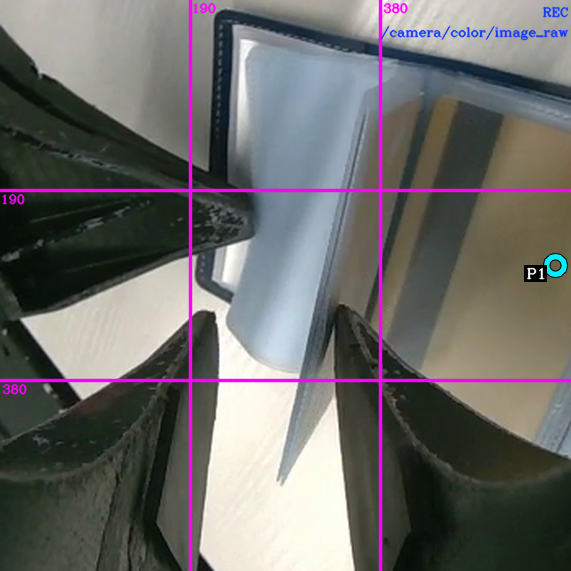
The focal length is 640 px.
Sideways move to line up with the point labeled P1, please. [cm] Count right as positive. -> +7.0
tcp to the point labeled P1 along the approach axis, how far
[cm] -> 1.8
